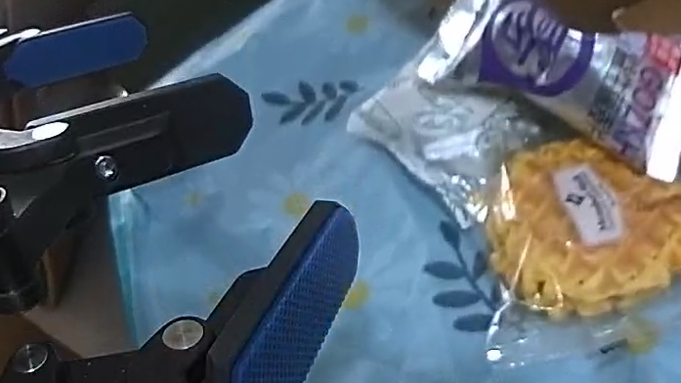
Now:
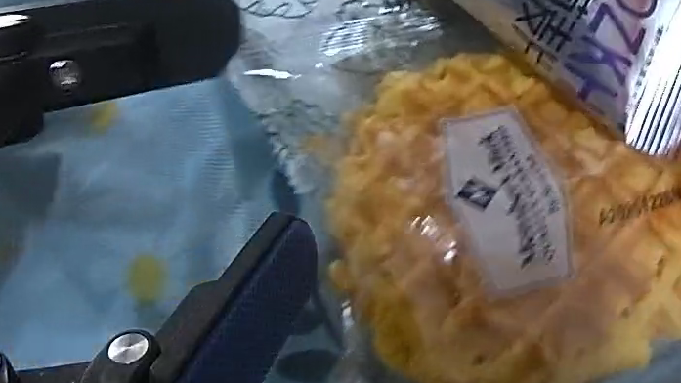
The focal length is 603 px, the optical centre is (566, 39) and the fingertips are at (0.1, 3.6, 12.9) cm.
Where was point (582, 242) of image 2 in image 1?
[629, 223]
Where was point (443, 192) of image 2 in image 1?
[556, 202]
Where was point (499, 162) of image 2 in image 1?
[584, 186]
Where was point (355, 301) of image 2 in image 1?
[511, 269]
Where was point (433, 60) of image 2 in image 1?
[539, 145]
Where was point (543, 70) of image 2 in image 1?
[601, 142]
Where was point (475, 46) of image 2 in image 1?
[563, 136]
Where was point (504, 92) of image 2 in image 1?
[582, 156]
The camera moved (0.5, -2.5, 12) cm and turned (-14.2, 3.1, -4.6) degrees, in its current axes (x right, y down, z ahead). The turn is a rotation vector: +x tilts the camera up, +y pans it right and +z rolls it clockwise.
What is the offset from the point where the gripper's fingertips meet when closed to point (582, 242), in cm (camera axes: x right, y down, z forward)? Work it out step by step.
Match in image 1: (629, 223)
Lens distortion: small
Corrected for the turn = (629, 223) rotated by (14.2, -3.1, 4.6) degrees = (586, 71)
Shift in y = 71 - 242 = -171 px
Pixels from centre = 71 - 39 = 32 px
Depth = (focal length * move down - pixels from centre * move ahead) / shift = (603 * (-2.5) - 32 * 12) / (-171) = (-1507.5 - 384) / (-171) = -1891.5 / (-171) = 11.1 cm
Right of the camera: about 0.3 cm
Down from the camera: about 3.9 cm
From the fingertips = (right, down, depth) - fingertips = (0.3, 3.9, 11.1) - (0.1, 3.6, 12.9) = (0.2, 0.3, -1.8) cm
Would the fingertips close on that exact spot? yes
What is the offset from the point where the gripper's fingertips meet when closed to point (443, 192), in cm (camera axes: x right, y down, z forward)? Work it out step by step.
Match in image 1: (556, 202)
Lens distortion: small
Corrected for the turn = (556, 202) rotated by (14.2, -3.1, 4.6) degrees = (517, 47)
Shift in y = 47 - 192 = -145 px
Pixels from centre = 47 - 39 = 8 px
Depth = (focal length * move down - pixels from centre * move ahead) / shift = (603 * (-2.5) - 8 * 12) / (-145) = (-1507.5 - 96) / (-145) = -1603.5 / (-145) = 11.1 cm
Right of the camera: about -2.4 cm
Down from the camera: about 2.9 cm
From the fingertips = (right, down, depth) - fingertips = (-2.4, 2.9, 11.1) - (0.1, 3.6, 12.9) = (-2.5, -0.7, -1.8) cm
Would the fingertips close on that exact spot? maybe
